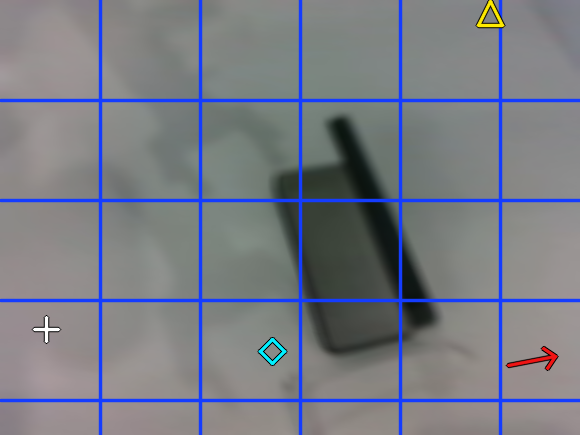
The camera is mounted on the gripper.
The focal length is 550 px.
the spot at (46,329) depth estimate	15.4 in
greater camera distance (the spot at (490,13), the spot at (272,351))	the spot at (490,13)
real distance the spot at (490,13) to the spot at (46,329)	22.7 in
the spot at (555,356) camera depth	15.9 in
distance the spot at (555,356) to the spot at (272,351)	8.1 in
